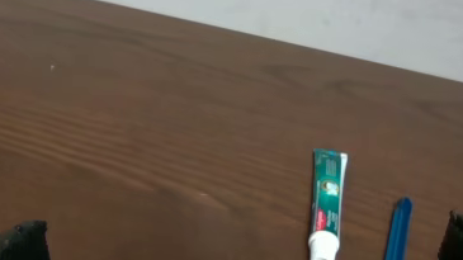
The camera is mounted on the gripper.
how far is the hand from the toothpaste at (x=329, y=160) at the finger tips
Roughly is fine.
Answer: about 11 inches
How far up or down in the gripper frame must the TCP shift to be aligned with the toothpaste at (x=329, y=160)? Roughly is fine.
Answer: 6 inches down
